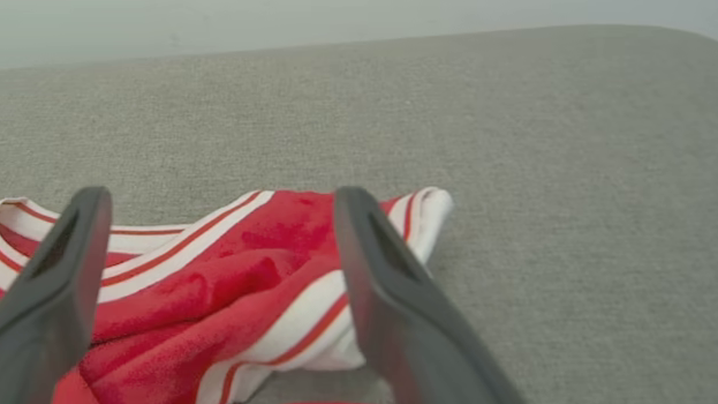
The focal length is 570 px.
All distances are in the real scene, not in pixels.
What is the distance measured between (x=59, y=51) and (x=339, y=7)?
32.4 cm

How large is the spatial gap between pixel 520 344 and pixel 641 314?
0.179 ft

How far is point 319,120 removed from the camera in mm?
358

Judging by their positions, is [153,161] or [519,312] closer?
[519,312]

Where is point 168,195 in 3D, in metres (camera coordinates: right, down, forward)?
(-0.103, -0.003, 0.296)

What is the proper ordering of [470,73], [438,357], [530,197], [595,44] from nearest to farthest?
[438,357], [530,197], [470,73], [595,44]

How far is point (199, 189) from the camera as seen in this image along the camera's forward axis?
0.301 meters

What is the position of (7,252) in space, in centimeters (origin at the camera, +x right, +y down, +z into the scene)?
(-15.9, 2.4, 23.1)

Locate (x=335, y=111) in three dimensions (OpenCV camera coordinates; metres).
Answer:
(-0.015, -0.059, 0.369)

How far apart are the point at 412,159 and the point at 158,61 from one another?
247 millimetres

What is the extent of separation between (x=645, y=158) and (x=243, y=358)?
0.256 metres

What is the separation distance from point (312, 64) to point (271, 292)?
0.278 metres

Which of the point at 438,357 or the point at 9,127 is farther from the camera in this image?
the point at 9,127

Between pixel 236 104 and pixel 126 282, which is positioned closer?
pixel 126 282

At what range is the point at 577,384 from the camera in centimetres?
23.6

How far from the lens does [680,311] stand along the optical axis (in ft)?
0.875

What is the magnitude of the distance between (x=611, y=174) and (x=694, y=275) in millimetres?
69

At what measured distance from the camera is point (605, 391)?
236mm

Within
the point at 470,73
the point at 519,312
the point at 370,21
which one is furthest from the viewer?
the point at 370,21

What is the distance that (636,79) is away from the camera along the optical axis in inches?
16.42

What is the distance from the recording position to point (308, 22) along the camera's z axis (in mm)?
618

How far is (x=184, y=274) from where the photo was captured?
21.2 cm

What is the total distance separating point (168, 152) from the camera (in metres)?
0.326
